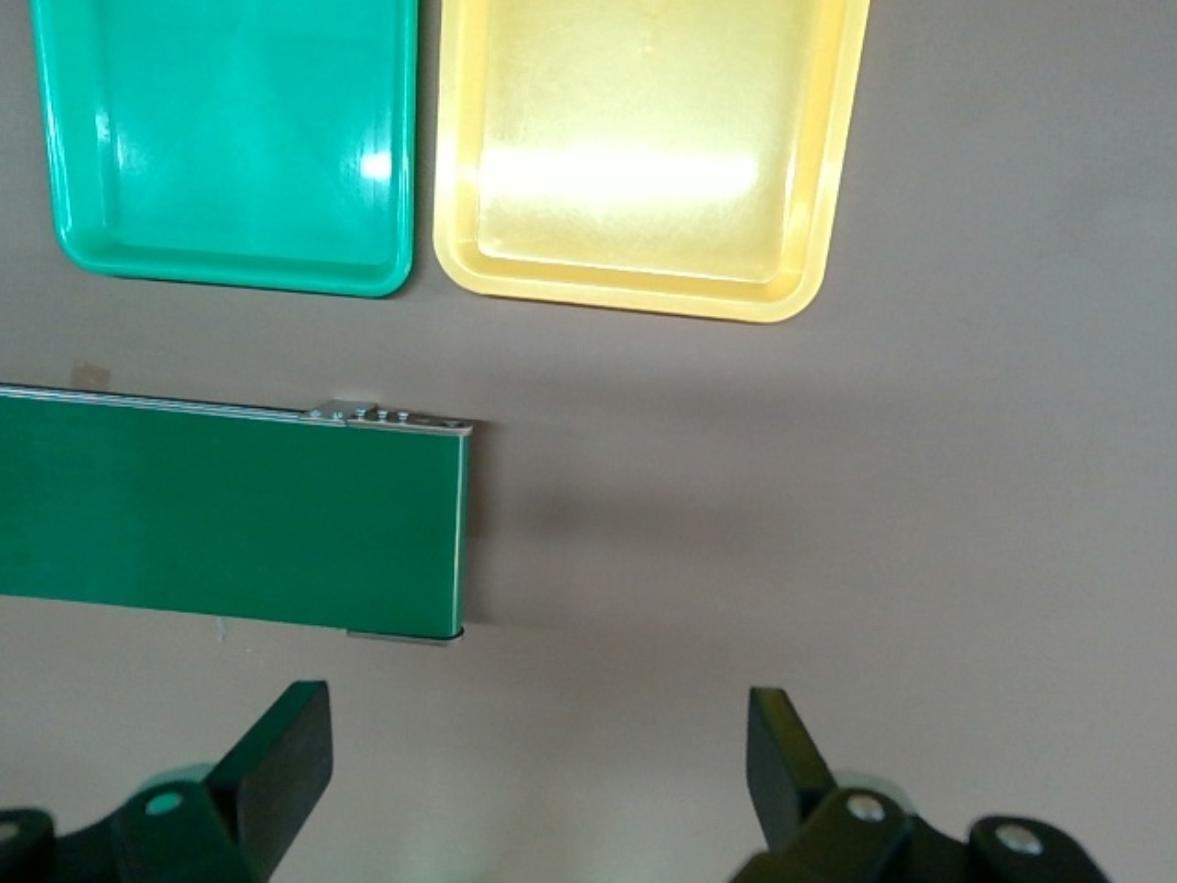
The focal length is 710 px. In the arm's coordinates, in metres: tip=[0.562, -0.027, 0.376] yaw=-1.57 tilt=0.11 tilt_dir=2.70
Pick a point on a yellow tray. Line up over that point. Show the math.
Yellow tray: pixel (639, 151)
Going straight down, the gripper lands at: (597, 415)
Error right in the image: about 0.030 m
Error up in the image: about 0.186 m
Image right, in the arm's axes = (cos(yaw), sin(yaw)) = (cos(-1.57), sin(-1.57)) = (0.001, -1.000)
Image up, in the arm's axes = (-sin(yaw), cos(yaw)) = (1.000, 0.001)
Move = error right * image right + error up * image up = 0.030 * (0.001, -1.000) + 0.186 * (1.000, 0.001) = (0.186, -0.030) m
Goal = tip + move = (0.562, -0.027) + (0.186, -0.030) = (0.748, -0.057) m
Length of the move = sqrt(0.186^2 + (-0.030)^2) = 0.188 m
Lined up to begin with (within 0.02 m)? 0.188 >= 0.02, so no
